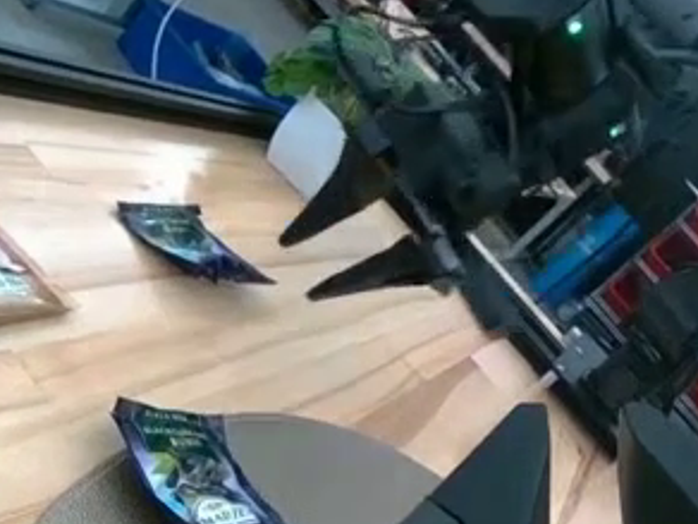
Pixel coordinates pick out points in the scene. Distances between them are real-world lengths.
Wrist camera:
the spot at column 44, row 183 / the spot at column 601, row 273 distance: 4291 mm
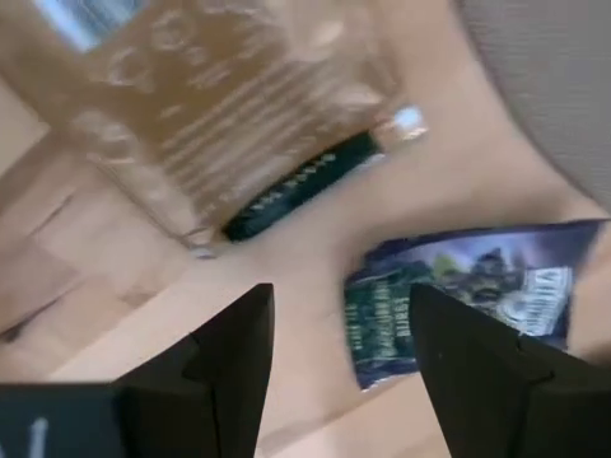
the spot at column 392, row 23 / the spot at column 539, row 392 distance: 69 mm
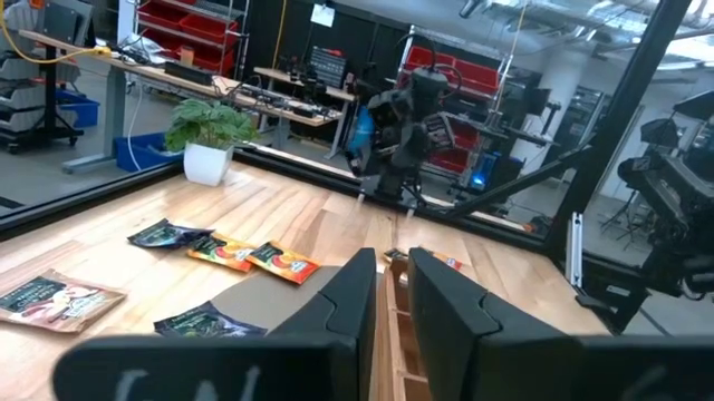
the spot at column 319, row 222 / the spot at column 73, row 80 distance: 3102 mm
